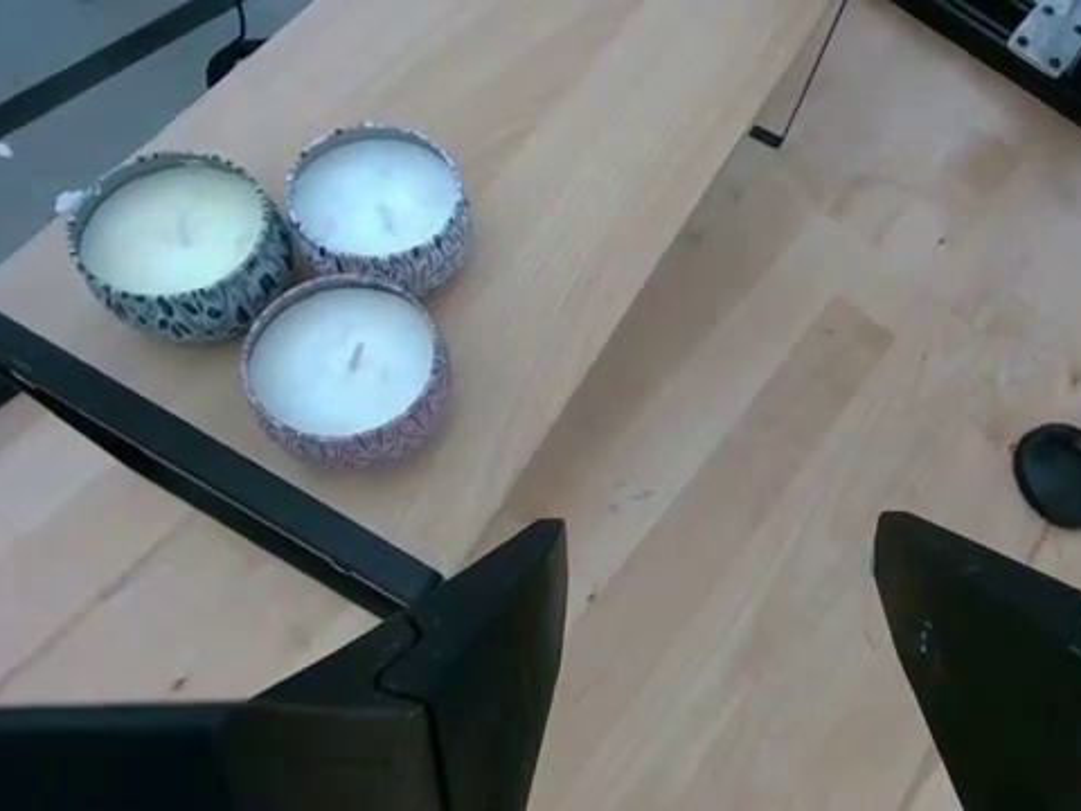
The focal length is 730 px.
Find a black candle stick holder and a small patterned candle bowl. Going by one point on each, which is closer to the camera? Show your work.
Black candle stick holder: pixel (1066, 474), depth ≈ 44.7 cm
Small patterned candle bowl: pixel (181, 248), depth ≈ 23.5 cm
Compare the depths: 23.5 < 44.7
Answer: small patterned candle bowl
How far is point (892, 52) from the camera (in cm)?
58.3
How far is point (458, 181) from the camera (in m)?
0.256
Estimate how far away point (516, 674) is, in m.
0.079
